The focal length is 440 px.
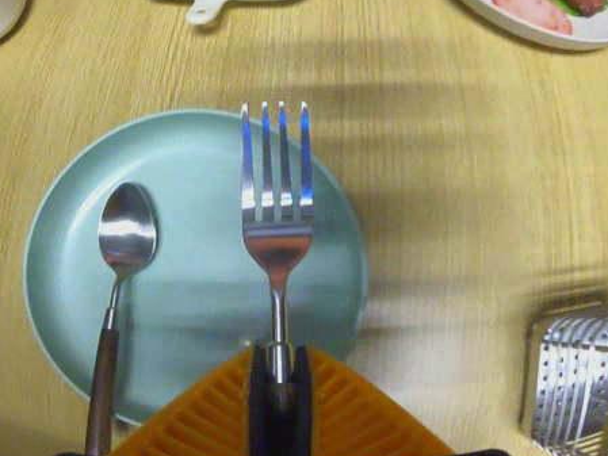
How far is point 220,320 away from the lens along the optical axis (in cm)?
24.6

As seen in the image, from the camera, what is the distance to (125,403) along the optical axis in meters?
0.23

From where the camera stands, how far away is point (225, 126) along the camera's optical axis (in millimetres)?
249

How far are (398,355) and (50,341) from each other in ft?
0.67

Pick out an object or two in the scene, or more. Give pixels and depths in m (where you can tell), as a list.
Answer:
- pale blue plate (190, 306): 0.250 m
- steel fork (276, 195)
- dark handle (119, 263): 0.249 m

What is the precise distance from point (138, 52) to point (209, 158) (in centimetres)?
13.2

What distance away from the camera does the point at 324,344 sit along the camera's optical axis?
22.7 cm

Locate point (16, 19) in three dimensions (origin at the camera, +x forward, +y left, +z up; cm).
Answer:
(30.9, 27.1, 21.6)

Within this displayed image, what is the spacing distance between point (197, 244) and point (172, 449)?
17.8 cm

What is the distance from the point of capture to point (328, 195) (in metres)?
0.24

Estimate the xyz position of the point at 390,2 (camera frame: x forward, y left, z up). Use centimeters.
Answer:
(29.0, -6.8, 19.3)

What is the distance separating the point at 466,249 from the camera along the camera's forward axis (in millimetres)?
248

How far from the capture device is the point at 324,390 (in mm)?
120

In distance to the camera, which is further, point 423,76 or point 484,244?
point 423,76

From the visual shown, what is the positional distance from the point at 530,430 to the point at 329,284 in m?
0.16

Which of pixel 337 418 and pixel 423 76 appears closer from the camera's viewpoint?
pixel 337 418

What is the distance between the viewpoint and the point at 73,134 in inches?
11.32

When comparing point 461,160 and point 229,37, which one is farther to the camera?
point 229,37
